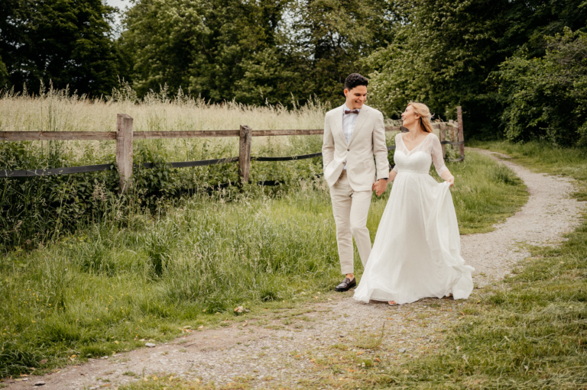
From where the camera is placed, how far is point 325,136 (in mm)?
5238

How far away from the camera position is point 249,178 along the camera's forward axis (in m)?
9.12

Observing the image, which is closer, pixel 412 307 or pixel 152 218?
pixel 412 307

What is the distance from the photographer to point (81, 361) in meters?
3.50

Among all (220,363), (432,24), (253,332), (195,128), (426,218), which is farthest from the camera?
(432,24)

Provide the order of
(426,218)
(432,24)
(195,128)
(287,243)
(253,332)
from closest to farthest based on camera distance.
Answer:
(253,332) → (426,218) → (287,243) → (195,128) → (432,24)

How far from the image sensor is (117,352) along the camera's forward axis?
12.0ft

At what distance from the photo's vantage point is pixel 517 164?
16969 millimetres

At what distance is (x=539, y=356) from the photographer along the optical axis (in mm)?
3113

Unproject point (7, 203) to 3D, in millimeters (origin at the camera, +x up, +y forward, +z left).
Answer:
(-112, 6051, 3806)

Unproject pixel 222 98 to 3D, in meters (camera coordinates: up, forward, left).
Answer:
(7.62, 35.72, 5.61)

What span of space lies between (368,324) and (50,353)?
2.63 meters

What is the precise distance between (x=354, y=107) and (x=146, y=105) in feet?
22.6

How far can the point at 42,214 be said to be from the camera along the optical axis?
6324mm

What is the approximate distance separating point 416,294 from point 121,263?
341cm

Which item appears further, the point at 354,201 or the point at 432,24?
the point at 432,24

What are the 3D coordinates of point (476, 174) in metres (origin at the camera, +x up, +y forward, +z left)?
(0.56, 12.27, -4.94)

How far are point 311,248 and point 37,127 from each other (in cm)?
544

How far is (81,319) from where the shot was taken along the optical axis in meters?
4.07

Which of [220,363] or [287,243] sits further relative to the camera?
[287,243]

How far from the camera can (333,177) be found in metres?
5.02

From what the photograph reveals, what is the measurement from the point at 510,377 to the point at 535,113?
58.9 feet

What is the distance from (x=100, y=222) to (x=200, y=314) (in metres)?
2.95
